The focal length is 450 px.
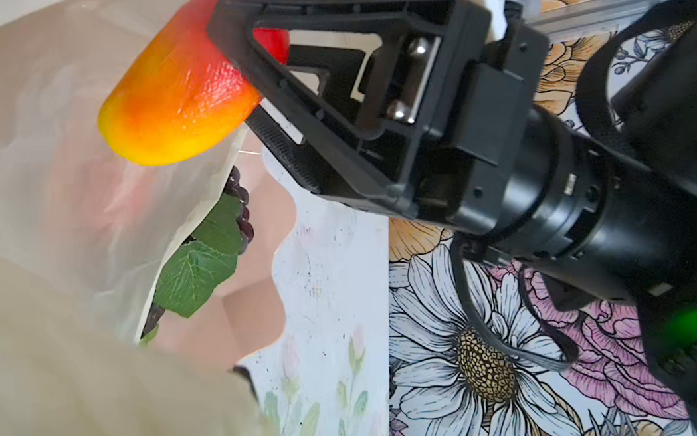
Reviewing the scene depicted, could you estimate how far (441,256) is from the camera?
2.919 feet

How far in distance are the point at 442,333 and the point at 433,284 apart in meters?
0.076

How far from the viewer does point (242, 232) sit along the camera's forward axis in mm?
339

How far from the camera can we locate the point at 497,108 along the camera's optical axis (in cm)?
15.2

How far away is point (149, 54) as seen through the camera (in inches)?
5.79

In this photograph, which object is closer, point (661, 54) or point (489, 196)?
point (489, 196)

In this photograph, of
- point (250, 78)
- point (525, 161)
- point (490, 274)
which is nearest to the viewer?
point (250, 78)

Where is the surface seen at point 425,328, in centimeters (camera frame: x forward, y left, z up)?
(88.3, -11.9, -17.2)

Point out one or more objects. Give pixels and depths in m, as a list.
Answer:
- red-yellow fruit (177, 95): 0.148 m

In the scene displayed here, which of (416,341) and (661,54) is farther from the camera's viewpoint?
(416,341)

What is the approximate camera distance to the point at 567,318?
0.809 m

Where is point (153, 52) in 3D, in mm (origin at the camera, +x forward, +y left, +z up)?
(147, 70, 56)

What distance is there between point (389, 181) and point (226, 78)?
6.5cm

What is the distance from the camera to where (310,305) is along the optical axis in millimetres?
590

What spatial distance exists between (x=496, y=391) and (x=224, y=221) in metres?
0.654

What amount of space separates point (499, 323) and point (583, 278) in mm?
651

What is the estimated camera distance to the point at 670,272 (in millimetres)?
217

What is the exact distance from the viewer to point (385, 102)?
15.3 centimetres
